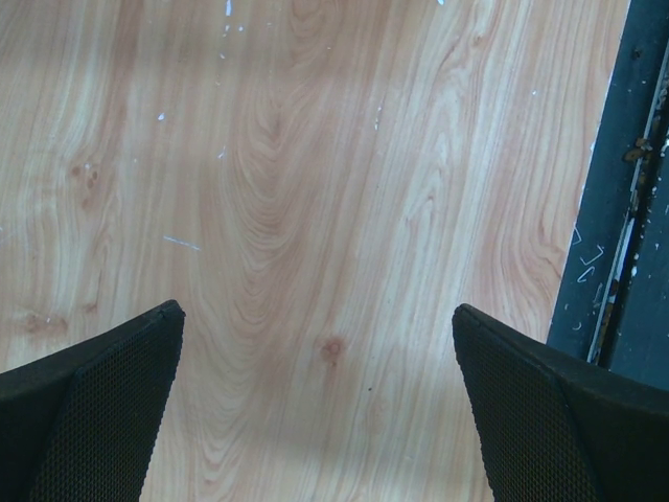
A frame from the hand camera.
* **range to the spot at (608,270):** 10.4 in
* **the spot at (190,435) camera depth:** 10.1 in
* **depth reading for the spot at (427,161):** 9.8 in
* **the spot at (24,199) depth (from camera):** 9.9 in
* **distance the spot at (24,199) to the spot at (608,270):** 13.3 in
